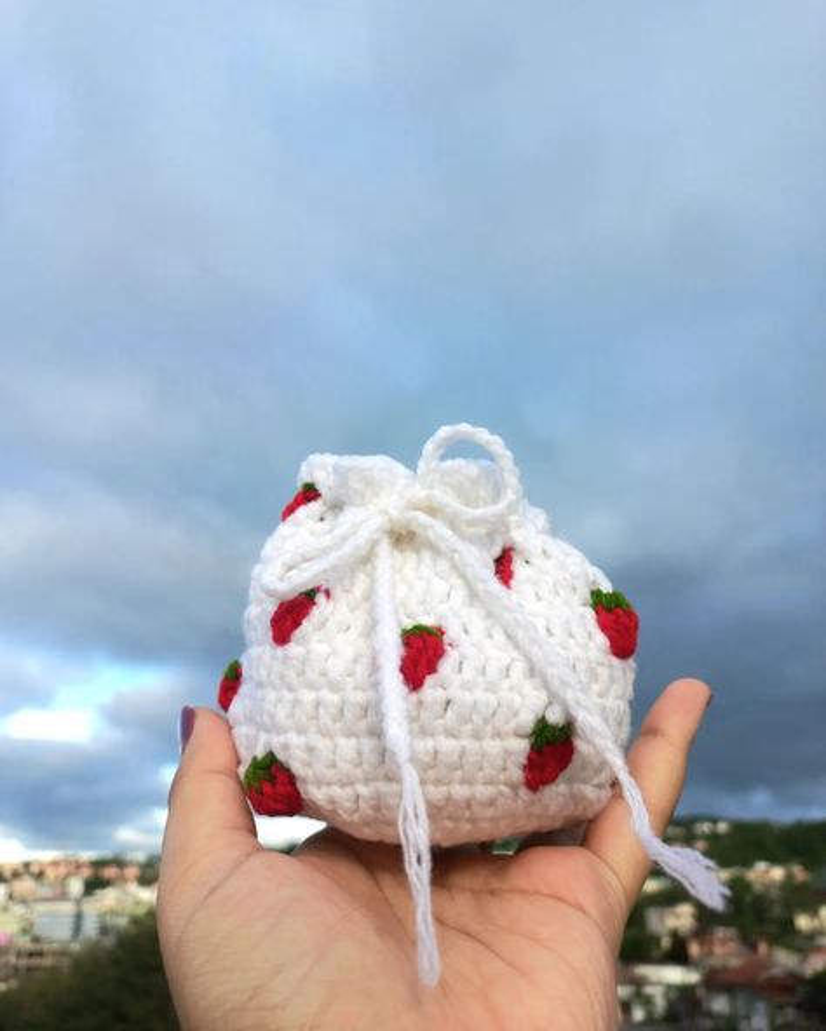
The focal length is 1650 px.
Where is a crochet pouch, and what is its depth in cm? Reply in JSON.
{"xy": [436, 664], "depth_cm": 32.0}
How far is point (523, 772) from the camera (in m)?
0.325
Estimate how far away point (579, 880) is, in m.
0.344
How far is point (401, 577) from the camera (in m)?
0.338
